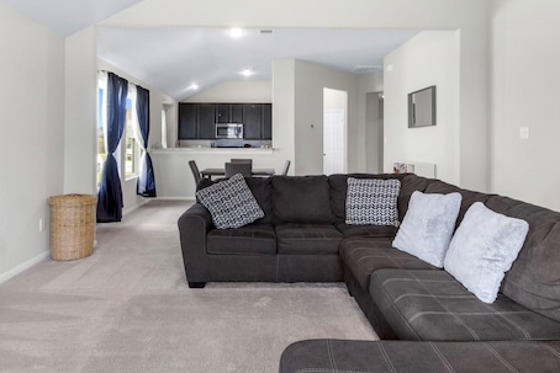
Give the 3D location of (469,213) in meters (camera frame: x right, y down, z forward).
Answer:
(1.02, 0.15, 2.35)

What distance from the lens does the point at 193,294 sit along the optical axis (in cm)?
320

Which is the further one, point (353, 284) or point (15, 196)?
point (15, 196)

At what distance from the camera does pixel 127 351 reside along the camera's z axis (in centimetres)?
228

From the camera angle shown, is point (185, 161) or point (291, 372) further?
point (185, 161)

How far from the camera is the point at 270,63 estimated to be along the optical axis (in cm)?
831

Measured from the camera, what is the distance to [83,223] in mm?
4135

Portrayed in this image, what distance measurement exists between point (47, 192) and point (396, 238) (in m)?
3.31

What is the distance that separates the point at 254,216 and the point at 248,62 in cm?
526

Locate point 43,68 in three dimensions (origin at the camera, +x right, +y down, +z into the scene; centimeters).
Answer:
(-223, -112, 400)

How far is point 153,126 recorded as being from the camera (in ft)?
27.7

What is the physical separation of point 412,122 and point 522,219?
4.35m

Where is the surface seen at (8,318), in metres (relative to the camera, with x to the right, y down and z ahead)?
(-1.74, 0.85, 2.70)

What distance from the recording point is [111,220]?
6059mm

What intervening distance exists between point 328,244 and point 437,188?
36.2 inches

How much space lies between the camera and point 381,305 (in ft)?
6.99

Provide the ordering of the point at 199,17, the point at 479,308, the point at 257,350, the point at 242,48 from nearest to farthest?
the point at 479,308 < the point at 257,350 < the point at 199,17 < the point at 242,48

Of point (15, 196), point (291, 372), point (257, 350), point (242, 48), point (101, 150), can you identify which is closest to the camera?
point (291, 372)

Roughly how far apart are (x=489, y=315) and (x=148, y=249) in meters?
3.60

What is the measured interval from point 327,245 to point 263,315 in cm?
82

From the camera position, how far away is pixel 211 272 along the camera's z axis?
10.9 ft

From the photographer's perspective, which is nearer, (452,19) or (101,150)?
(452,19)

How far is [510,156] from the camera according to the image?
14.0 ft
